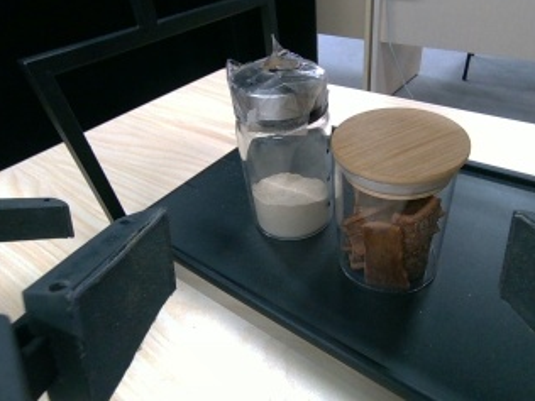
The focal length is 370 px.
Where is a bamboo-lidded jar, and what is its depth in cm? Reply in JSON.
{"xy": [400, 146], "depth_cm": 17.8}
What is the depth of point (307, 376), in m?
0.193
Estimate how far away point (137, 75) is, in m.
0.934
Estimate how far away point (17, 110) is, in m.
0.748
